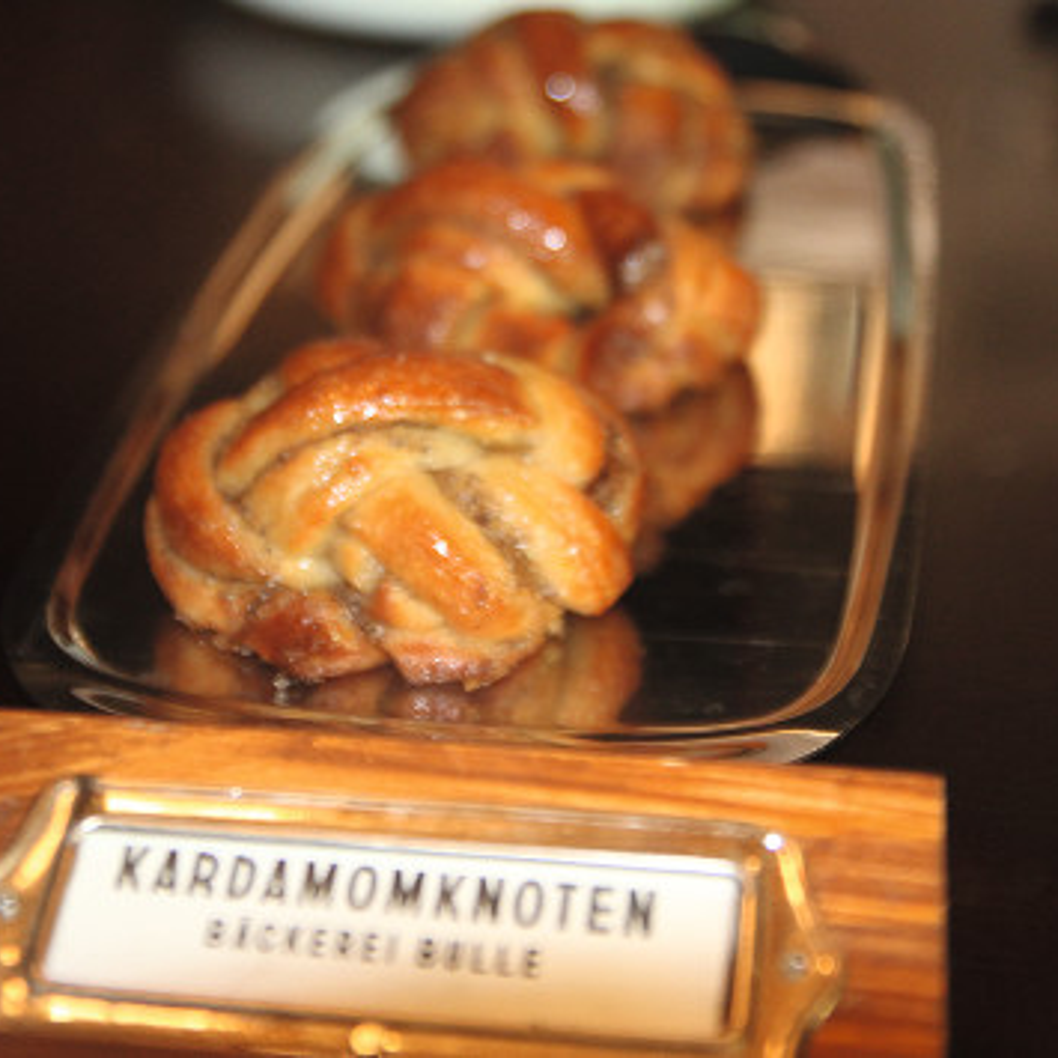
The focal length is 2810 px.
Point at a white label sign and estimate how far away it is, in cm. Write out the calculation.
Pixel: (403, 928)
Endpoints: (58, 910), (731, 952)
Apparent size = √((731 − 58)² + (952 − 910)²) = 674 px
Physical size ≈ 11.2 cm
Depth = focal length × physical size / apparent size = 2810 × 11.2 / 674 = 46.7 cm
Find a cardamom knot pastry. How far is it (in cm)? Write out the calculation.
Pixel: (391, 511)
Endpoints: (147, 529), (636, 499)
Apparent size = √((636 − 147)² + (529 − 499)²) = 490 px
Physical size ≈ 9.4 cm
Depth = focal length × physical size / apparent size = 2810 × 9.4 / 490 = 53.9 cm
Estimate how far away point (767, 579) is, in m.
0.56
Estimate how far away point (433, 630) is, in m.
0.54
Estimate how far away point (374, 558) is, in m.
0.54
